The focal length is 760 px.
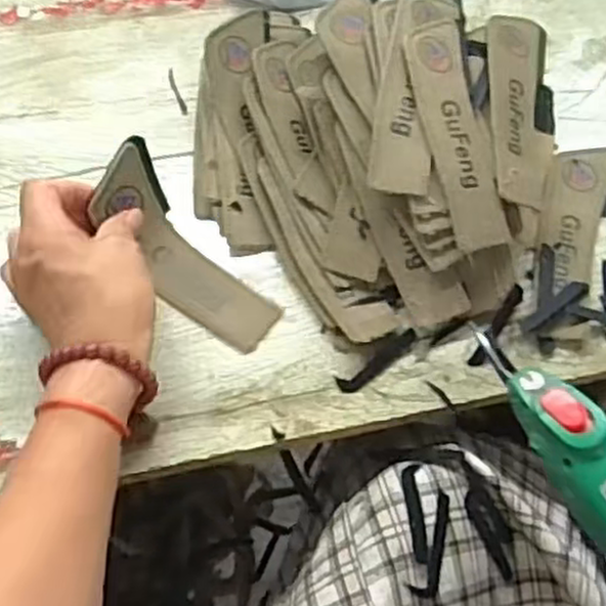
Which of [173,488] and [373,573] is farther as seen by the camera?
[173,488]

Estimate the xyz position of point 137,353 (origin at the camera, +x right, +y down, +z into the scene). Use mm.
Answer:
(-84, 26, 407)

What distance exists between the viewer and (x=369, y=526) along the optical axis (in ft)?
1.40

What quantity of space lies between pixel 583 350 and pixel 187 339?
0.798ft

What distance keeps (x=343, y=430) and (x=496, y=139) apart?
20.2cm

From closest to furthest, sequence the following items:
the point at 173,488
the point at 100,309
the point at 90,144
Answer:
the point at 100,309
the point at 90,144
the point at 173,488

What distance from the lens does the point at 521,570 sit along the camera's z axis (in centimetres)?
44.2

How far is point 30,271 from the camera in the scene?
0.42 metres

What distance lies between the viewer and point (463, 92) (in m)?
0.47

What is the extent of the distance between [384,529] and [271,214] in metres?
0.20

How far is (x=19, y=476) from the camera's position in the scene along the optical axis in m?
0.36

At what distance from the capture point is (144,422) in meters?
0.44

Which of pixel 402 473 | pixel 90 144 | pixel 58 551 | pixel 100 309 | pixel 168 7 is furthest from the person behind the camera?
pixel 168 7

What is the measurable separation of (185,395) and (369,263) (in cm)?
13.3

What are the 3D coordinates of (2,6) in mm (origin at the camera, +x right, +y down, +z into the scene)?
(-232, -232, 611)

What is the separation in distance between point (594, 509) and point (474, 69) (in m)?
0.30

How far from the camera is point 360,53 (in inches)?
18.47

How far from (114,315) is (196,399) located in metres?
0.08

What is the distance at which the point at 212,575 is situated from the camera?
2.976 feet

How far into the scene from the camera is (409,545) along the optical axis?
0.42 meters

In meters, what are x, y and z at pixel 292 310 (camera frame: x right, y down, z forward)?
(-0.006, 0.004, 0.476)

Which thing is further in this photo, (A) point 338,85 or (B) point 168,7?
(B) point 168,7

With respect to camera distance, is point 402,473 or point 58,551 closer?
point 58,551
